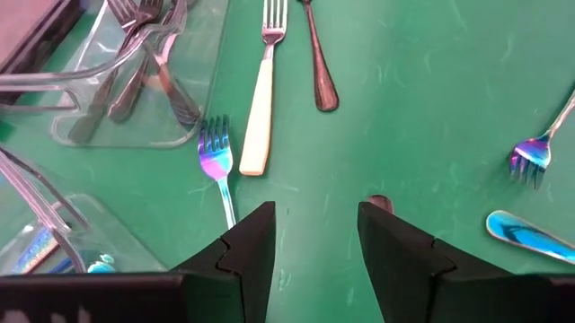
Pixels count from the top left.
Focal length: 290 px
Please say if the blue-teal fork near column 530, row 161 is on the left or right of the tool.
Right
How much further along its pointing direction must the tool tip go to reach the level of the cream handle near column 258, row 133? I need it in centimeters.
12.5 cm
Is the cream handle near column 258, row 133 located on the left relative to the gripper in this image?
Yes
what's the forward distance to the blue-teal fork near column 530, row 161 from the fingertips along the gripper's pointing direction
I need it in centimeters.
9.7 cm
